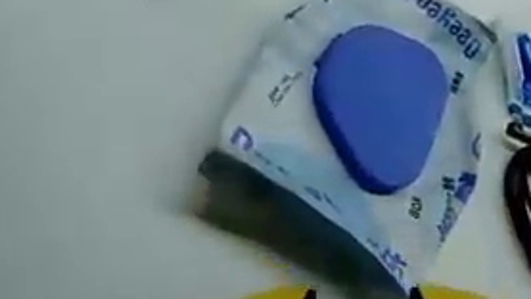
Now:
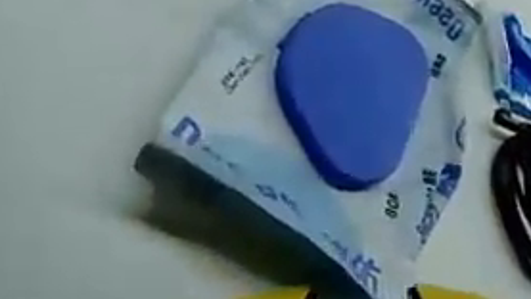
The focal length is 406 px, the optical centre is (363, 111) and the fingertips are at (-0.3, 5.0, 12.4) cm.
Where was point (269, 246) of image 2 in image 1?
[319, 241]
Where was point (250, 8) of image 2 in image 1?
[290, 29]
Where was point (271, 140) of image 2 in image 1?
[311, 148]
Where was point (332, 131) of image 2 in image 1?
[364, 141]
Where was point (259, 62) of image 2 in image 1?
[299, 78]
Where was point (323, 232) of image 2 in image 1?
[359, 230]
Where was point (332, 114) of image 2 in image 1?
[364, 125]
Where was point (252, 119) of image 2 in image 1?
[295, 129]
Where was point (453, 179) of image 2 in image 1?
[469, 185]
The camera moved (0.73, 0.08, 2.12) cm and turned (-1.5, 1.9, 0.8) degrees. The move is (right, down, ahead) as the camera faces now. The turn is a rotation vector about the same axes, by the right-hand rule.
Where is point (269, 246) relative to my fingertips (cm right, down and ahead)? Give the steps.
Same point in image 1: (319, 241)
Lens distortion: too large to triangulate
Depth ≈ 13.8 cm
Right of the camera ≈ -3.4 cm
Down from the camera ≈ 4.8 cm
Offset = (right, down, depth) - fingertips = (-3.4, 4.8, 13.8) - (-0.3, 5.0, 12.4) = (-3.1, -0.2, 1.4) cm
Would the fingertips close on that exact spot? maybe
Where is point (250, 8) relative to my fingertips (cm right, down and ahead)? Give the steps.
Same point in image 1: (290, 29)
Lens distortion: too large to triangulate
Depth ≈ 17.5 cm
Right of the camera ≈ -5.1 cm
Down from the camera ≈ -4.7 cm
Offset = (right, down, depth) - fingertips = (-5.1, -4.7, 17.5) - (-0.3, 5.0, 12.4) = (-4.8, -9.7, 5.1) cm
Would the fingertips close on that exact spot? no
